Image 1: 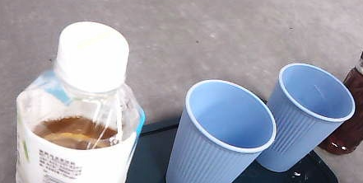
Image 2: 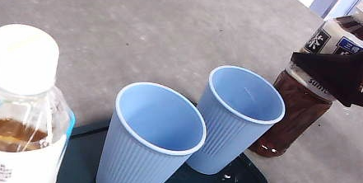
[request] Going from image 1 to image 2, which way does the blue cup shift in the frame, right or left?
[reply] left
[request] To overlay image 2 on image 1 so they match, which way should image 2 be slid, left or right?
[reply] right
